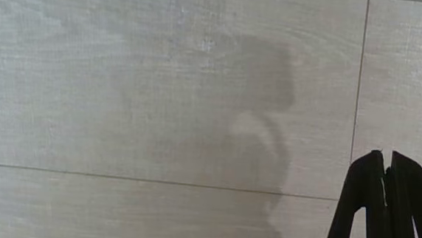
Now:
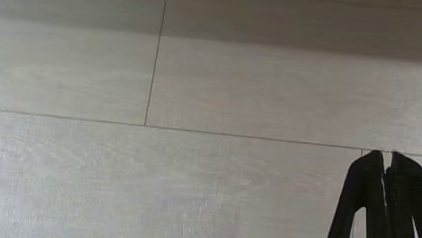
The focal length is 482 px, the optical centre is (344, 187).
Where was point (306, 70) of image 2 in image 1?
out of view
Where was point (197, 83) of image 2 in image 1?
out of view
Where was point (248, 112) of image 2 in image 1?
out of view
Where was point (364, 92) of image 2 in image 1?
out of view
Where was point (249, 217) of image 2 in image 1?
[217, 95]
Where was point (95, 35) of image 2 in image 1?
out of view
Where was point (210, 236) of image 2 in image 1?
[168, 121]
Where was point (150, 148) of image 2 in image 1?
out of view
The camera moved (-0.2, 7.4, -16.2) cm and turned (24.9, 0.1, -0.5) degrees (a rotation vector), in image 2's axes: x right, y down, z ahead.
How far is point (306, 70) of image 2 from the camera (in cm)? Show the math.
In image 1: out of view, so can't triangulate
Depth ≈ 63.2 cm
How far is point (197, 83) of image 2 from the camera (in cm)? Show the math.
In image 1: out of view, so can't triangulate
Depth ≈ 63.3 cm
